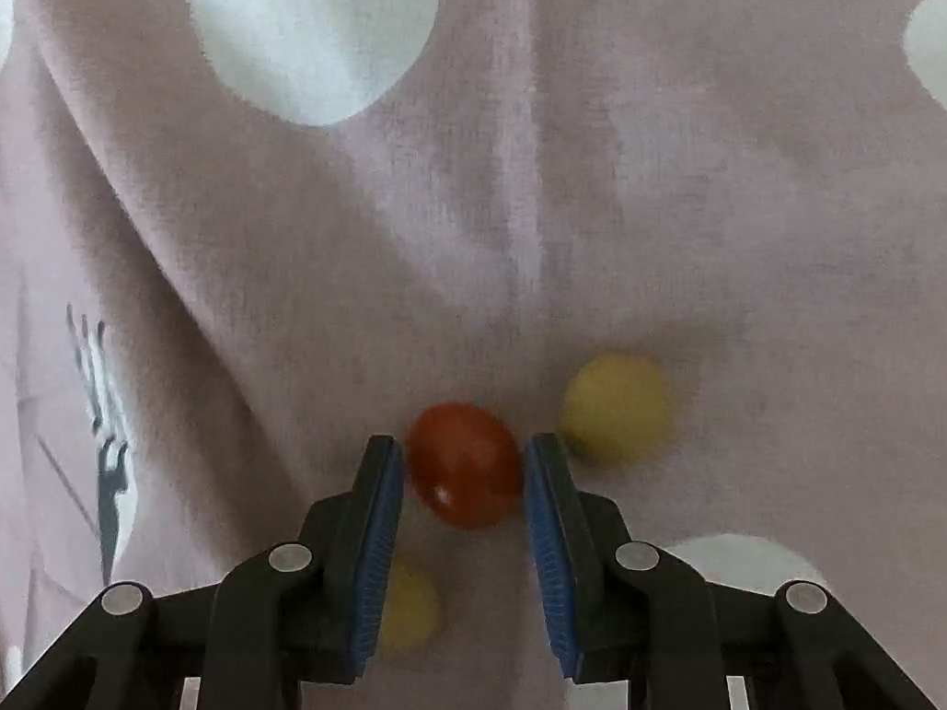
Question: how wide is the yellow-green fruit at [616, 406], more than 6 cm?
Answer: No.

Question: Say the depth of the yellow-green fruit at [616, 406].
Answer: It's about 11.0 cm away.

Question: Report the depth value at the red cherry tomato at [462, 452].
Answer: The red cherry tomato at [462, 452] sits about 10.9 cm away.

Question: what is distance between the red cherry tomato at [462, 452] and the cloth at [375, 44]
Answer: That's roughly 8.8 cm.

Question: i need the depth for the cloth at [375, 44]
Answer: Estimated at 11.4 cm.

